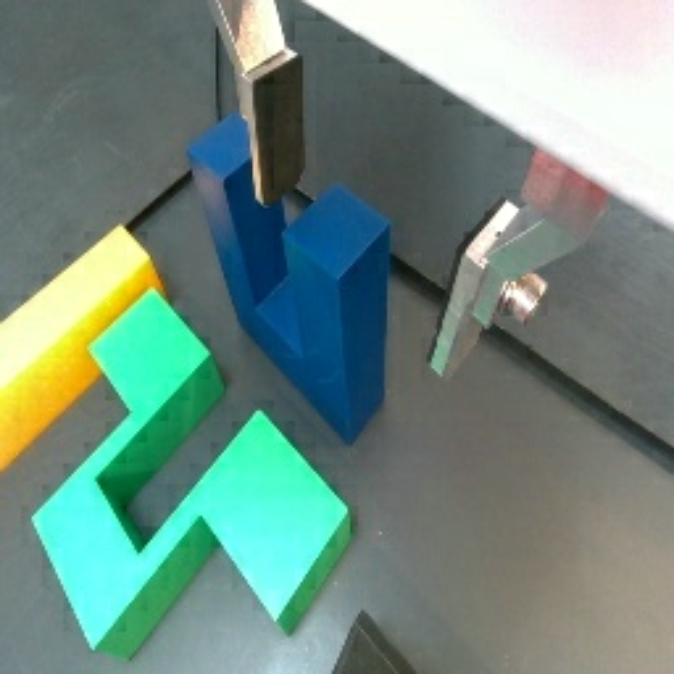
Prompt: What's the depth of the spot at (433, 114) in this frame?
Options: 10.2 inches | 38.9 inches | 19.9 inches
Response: 10.2 inches

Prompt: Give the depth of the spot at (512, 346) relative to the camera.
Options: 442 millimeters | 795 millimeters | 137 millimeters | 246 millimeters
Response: 246 millimeters

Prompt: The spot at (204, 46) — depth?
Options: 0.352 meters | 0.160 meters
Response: 0.352 meters

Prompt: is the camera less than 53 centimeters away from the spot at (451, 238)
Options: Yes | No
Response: Yes

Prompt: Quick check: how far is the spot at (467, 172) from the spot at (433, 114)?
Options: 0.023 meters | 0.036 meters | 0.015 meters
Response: 0.036 meters

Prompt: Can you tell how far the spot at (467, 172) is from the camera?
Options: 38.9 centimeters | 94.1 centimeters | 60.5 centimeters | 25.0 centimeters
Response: 25.0 centimeters

